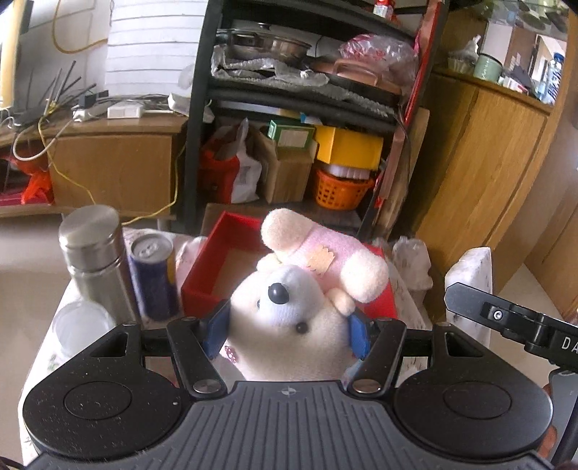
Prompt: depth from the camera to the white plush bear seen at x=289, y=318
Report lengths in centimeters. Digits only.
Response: 11.3

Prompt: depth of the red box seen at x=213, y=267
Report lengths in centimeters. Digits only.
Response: 39.7

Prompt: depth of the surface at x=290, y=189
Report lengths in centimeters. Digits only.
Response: 85.2

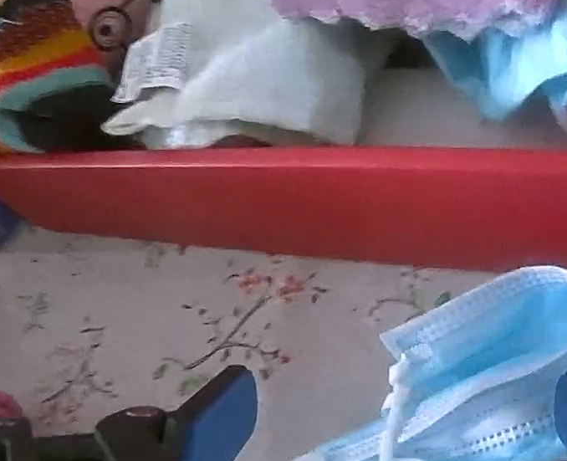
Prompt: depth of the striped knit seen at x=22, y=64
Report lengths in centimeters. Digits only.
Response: 21.2

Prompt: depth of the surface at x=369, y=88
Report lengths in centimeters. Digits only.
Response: 21.5

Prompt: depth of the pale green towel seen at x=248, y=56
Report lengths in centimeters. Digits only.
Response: 18.4

